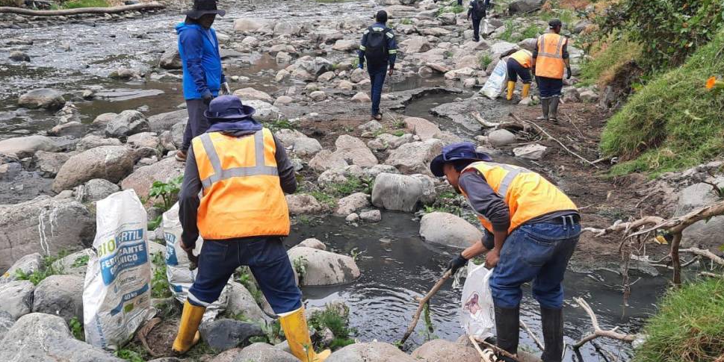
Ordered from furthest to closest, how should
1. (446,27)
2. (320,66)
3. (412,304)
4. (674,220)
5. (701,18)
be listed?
(446,27) > (320,66) > (701,18) > (412,304) > (674,220)

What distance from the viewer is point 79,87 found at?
12375mm

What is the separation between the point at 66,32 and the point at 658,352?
61.6 ft

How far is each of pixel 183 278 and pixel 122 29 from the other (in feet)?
57.1

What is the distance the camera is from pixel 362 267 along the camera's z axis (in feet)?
18.0

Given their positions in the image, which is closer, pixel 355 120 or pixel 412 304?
pixel 412 304

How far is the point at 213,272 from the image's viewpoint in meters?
3.53

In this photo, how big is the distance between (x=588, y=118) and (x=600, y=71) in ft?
5.51

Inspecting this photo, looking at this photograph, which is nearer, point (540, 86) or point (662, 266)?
point (662, 266)

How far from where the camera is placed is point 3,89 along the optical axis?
11879 millimetres

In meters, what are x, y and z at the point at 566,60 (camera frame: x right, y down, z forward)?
(2.95, -1.75, 9.53)

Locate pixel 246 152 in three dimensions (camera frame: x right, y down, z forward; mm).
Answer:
(-612, -151, 3464)

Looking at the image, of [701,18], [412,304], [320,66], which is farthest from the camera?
[320,66]

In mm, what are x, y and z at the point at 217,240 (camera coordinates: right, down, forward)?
(-758, 314, 3429)

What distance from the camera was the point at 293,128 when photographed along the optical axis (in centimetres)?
912

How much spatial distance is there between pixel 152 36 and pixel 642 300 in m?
16.6

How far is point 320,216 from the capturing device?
6478 millimetres

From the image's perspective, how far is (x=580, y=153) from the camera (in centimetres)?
829

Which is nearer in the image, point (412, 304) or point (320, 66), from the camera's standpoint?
point (412, 304)

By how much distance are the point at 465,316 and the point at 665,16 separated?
6.53 metres

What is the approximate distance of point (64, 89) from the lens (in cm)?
1212

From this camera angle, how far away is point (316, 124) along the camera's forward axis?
9.69 metres

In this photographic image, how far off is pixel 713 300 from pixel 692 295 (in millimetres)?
155
